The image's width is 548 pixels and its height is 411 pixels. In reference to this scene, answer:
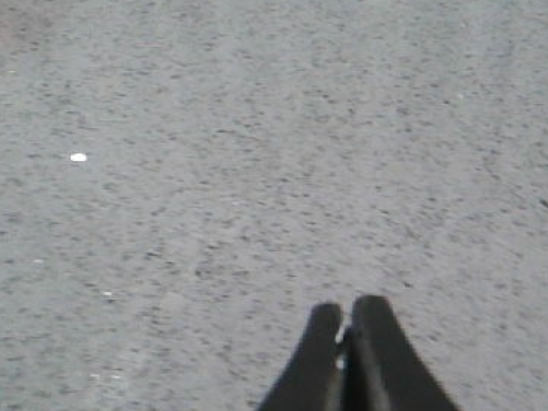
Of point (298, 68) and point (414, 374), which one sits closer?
point (414, 374)

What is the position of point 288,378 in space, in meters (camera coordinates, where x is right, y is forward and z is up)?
(0.002, 0.091, -0.021)

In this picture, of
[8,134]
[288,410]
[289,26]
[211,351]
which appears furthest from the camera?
[289,26]

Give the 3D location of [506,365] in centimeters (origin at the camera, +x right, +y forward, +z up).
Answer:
(8.4, 26.8, -5.8)

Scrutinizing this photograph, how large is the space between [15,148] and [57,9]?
0.12 m

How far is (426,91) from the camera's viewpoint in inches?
14.70

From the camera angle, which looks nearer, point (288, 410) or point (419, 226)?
point (288, 410)

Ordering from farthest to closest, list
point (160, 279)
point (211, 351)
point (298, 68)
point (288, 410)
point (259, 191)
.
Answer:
point (298, 68)
point (259, 191)
point (160, 279)
point (211, 351)
point (288, 410)

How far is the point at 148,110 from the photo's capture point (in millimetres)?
371

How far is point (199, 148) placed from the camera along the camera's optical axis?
351 mm

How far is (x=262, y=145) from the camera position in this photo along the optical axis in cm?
35.1

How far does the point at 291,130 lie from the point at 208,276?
0.09m

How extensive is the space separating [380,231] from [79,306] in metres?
0.12

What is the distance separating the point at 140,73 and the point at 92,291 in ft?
0.45

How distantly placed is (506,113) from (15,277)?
234mm

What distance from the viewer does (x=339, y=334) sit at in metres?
0.10

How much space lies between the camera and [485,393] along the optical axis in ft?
0.86

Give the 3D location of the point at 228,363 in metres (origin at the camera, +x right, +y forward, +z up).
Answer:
(-0.016, 0.275, -0.057)

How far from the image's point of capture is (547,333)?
0.28 metres

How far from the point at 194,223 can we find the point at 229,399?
0.271 ft

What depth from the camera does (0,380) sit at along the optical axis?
276 millimetres

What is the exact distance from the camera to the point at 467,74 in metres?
0.38

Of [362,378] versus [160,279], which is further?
[160,279]
